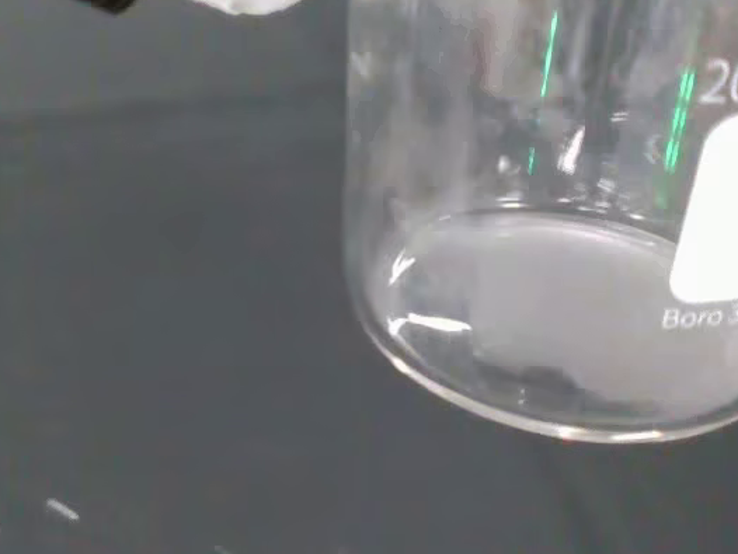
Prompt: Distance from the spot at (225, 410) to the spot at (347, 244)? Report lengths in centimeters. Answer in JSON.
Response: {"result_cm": 9}

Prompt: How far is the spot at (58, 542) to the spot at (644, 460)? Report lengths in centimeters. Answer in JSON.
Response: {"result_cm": 16}

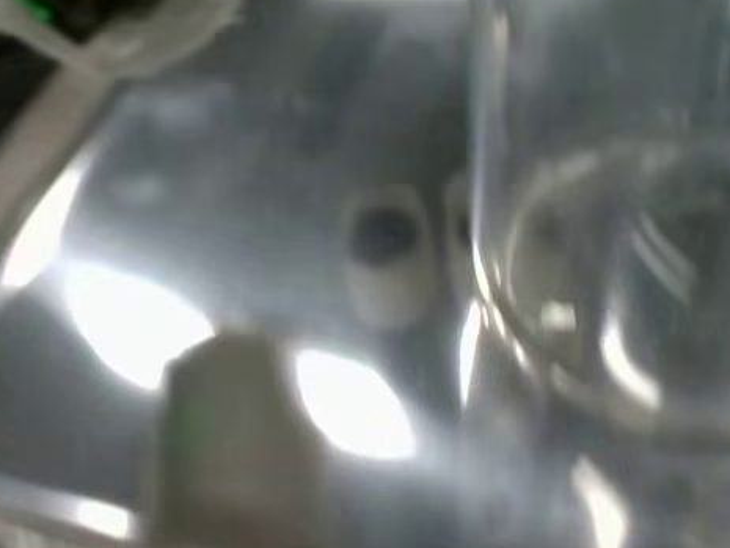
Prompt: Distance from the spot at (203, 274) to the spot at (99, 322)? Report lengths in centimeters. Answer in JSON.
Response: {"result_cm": 3}

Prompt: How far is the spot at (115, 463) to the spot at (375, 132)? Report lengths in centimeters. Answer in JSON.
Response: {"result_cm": 12}

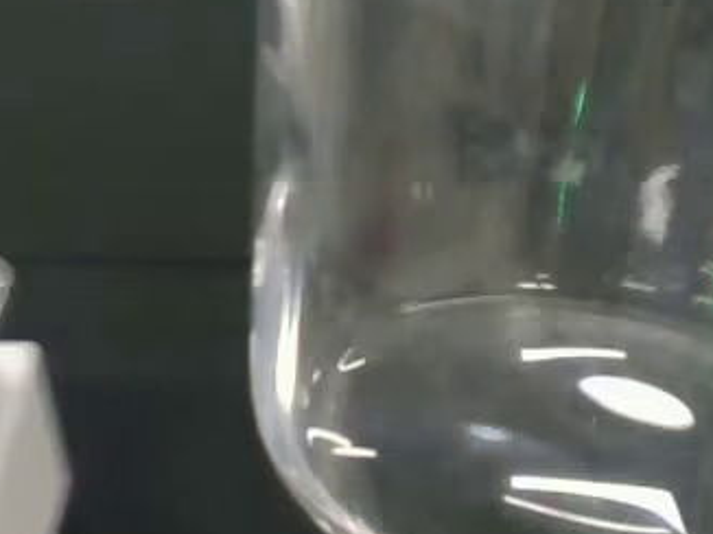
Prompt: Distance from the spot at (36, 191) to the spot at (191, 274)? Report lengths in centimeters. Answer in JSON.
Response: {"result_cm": 8}

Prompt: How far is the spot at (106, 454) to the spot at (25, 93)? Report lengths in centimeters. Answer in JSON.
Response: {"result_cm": 23}

